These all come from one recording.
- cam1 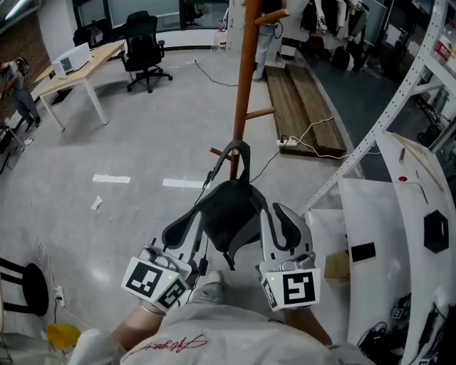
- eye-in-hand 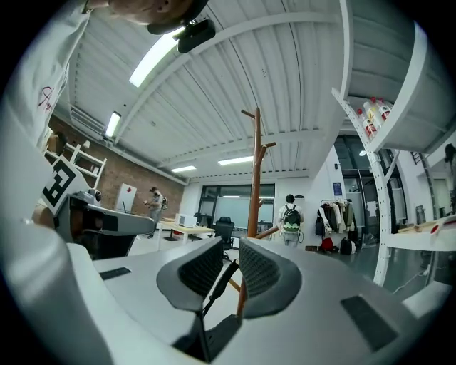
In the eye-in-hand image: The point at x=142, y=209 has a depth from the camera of 3.58 metres.
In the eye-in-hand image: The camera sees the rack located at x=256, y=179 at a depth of 0.42 metres.
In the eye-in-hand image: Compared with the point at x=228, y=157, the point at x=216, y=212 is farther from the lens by 1.57 metres.
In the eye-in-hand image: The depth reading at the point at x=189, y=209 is 4.93 metres.
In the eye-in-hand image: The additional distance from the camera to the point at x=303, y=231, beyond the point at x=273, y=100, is 1.11 metres.
